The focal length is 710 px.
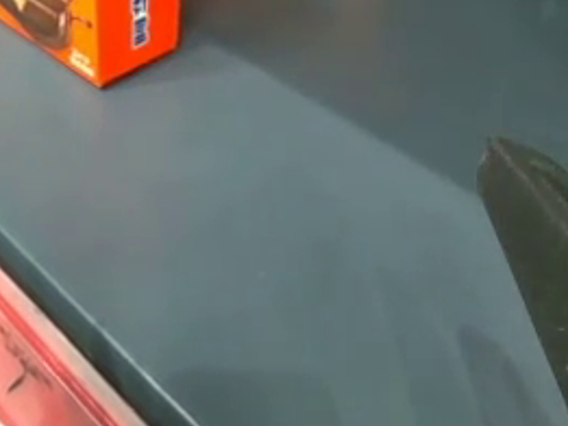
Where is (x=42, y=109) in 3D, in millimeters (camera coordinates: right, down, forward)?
(-91, -39, 256)

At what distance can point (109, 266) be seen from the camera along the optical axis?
0.706ft

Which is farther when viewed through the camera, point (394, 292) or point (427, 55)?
point (427, 55)

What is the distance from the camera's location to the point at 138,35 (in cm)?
26.7

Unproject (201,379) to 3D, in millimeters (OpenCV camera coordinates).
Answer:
(-23, 45, 195)

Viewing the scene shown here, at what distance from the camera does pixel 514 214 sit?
0.120 m

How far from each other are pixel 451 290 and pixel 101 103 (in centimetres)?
14.0

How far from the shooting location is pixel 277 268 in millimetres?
222

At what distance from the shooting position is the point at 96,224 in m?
0.225

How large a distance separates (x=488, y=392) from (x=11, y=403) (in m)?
0.140

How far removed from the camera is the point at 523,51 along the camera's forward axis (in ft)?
0.997

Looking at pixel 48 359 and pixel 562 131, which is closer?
pixel 48 359

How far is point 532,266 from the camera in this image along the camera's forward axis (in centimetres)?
11.5

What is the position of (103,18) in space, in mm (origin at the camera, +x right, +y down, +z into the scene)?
(-66, -71, 249)

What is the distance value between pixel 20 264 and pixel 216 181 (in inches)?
2.79

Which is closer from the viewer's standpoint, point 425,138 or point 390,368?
point 390,368

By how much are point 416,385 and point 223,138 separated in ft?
0.351

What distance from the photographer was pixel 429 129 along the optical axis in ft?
0.876

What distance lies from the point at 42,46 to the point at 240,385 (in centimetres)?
16.6

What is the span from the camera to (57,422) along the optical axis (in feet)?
0.659
